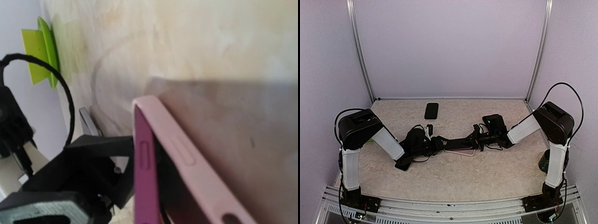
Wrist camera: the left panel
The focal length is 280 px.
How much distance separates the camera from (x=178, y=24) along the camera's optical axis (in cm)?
11.2

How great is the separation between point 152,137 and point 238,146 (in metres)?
0.04

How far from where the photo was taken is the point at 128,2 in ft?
0.50

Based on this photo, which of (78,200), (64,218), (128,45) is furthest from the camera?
(64,218)

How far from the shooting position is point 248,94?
8.6 centimetres

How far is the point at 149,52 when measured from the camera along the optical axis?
5.64 inches

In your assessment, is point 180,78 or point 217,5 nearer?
point 217,5

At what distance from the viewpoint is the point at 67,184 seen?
0.21m

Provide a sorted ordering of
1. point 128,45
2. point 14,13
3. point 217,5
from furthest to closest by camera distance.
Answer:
point 14,13 > point 128,45 > point 217,5

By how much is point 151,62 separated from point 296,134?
0.291 feet

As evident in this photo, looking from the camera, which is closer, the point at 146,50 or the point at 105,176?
the point at 146,50

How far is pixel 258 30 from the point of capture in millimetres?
75

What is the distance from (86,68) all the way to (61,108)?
44.2 centimetres

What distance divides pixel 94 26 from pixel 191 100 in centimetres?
14.5

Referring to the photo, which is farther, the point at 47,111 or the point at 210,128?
the point at 47,111

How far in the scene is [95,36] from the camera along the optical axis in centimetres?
23.1

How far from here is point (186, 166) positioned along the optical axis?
9.6 cm

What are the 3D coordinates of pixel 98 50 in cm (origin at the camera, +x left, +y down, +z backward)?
(4.3, -5.2, -23.2)

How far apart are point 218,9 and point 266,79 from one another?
0.094 feet

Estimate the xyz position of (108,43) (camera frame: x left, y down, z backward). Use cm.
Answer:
(3.0, -5.1, -20.2)

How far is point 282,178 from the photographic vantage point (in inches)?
3.14

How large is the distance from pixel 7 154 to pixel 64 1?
8.36 inches

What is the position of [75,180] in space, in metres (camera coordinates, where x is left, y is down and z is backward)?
(0.060, 0.055, -0.218)
